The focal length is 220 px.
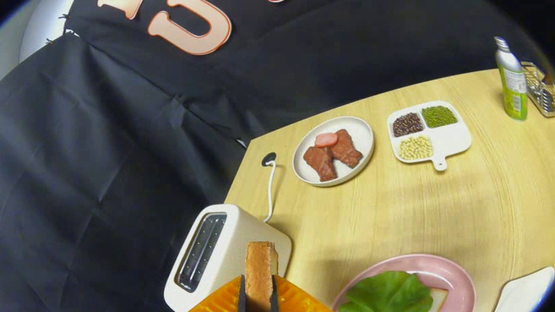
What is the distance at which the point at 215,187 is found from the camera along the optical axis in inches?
39.50

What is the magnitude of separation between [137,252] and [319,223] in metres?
0.741

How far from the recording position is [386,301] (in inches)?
7.85

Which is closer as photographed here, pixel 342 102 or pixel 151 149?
pixel 342 102

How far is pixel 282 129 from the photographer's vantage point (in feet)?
2.510

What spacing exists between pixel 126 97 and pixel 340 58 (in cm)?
92.1

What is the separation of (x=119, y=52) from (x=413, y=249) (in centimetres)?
129.8

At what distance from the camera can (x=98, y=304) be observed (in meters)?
0.450

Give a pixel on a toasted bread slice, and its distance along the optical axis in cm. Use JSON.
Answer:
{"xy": [261, 274], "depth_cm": 11.2}

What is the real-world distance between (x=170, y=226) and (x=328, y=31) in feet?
3.230

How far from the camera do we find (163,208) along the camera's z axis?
81.8 centimetres

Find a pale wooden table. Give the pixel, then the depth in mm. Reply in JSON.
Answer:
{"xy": [429, 218], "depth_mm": 261}

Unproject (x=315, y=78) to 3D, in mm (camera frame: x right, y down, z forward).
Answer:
(127, -295, 689)

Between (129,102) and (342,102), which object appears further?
(129,102)

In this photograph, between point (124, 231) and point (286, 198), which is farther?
point (124, 231)

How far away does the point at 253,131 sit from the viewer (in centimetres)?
107.1

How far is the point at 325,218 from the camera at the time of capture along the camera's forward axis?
0.392m

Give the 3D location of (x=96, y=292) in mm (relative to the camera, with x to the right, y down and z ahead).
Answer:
(-693, 567, 470)

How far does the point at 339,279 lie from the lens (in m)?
0.285
